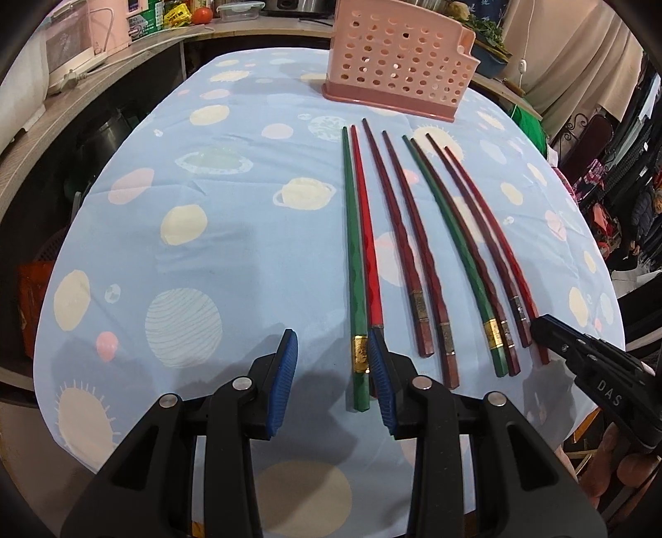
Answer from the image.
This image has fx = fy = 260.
Depth-wise, how much farther is the spot at (373, 183) than the spot at (434, 342)? Measure in cm. Digits only.
Answer: 5.5
Quick one: how much further out is the spot at (284, 247) than the spot at (209, 298)? Measure in cm. Digits only.
Answer: 2.3
What depth does the camera see the spot at (396, 73) at? Measure in cm. Digits only.
Answer: 22.5
For this image, determine the depth of the spot at (464, 252). Measure in cm. Digits only.
Answer: 17.1
the camera and the spot at (500, 259) more than 9 cm apart? (Y/N)
Answer: Y
